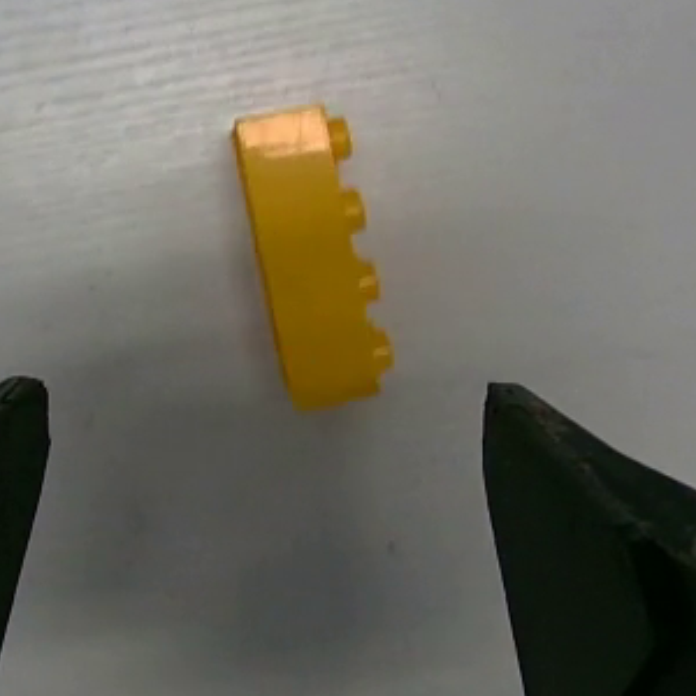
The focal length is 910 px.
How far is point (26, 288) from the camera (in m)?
0.22
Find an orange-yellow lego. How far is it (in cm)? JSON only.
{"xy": [335, 349], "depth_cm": 19.6}
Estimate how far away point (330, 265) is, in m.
0.19
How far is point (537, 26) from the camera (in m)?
0.22
